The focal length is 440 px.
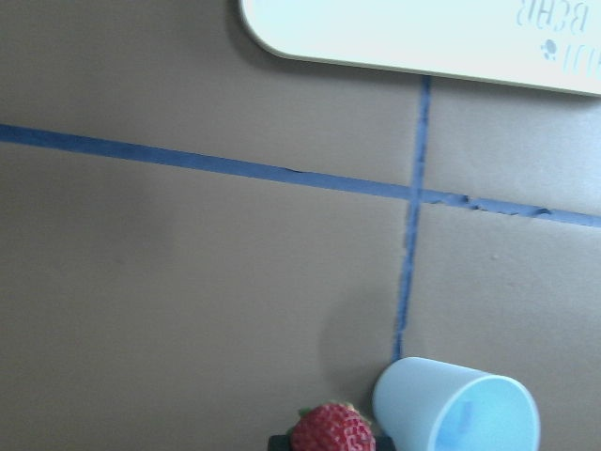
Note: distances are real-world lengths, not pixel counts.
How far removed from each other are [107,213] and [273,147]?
0.113m

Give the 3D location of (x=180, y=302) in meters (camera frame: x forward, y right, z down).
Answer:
(0.274, -0.075, 0.046)

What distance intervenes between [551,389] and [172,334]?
318 millimetres

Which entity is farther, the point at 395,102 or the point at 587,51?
the point at 587,51

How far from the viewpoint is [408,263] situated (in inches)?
12.88

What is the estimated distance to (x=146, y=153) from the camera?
269mm

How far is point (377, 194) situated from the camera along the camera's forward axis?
31.9 centimetres

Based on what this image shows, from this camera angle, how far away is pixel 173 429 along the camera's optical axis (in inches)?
10.70

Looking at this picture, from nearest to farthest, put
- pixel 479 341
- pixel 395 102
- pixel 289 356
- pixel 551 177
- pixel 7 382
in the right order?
pixel 7 382
pixel 289 356
pixel 395 102
pixel 479 341
pixel 551 177

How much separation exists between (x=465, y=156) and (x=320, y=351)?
188mm

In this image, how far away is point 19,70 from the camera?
24.8 cm

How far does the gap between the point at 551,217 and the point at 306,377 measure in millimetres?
249

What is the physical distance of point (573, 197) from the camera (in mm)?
381

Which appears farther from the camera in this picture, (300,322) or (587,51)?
(587,51)

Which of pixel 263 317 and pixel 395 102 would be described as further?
pixel 395 102

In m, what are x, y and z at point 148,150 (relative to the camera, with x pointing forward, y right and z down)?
(0.270, -0.094, -0.048)

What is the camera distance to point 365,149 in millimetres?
317

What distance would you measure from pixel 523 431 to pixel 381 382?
91mm

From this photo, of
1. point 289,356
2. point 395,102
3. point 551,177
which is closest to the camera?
point 289,356

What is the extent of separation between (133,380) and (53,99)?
173 millimetres

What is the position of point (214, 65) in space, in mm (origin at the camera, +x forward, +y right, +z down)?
(283, -56, -105)

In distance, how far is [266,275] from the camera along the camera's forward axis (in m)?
0.292

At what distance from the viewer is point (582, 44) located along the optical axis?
386 mm
